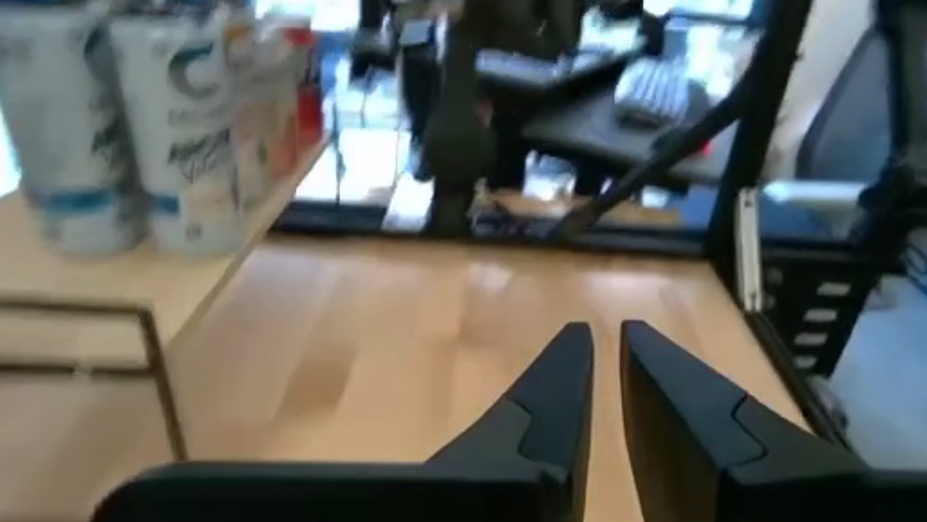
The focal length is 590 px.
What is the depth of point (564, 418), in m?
0.068
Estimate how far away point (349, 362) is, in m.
0.539
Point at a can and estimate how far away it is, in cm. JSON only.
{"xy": [38, 38], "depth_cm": 31.7}
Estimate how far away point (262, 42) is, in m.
0.449
